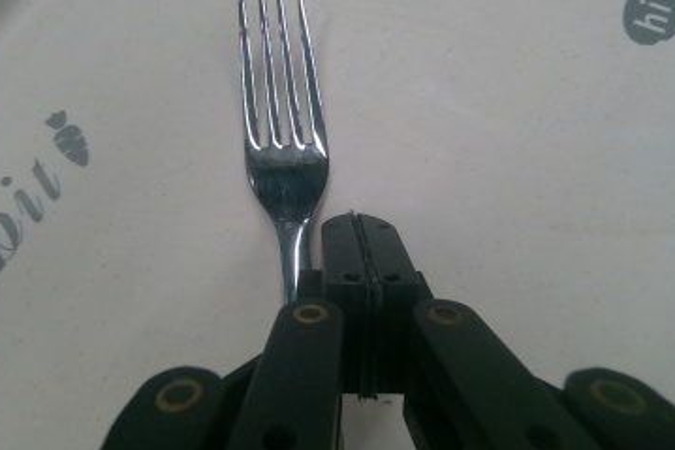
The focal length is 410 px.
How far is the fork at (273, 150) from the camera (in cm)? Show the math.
Real size ≈ 2.4 cm
Endpoints: (245, 152), (325, 148)
Apparent size = √((325 - 245)² + (152 - 148)²) = 80 px
Distance from the camera = focal length · real size / apparent size = 410 · 2.4 / 80 = 12.3 cm
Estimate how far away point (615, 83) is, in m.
0.129
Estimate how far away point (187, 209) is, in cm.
11.7
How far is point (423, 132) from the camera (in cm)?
12.4
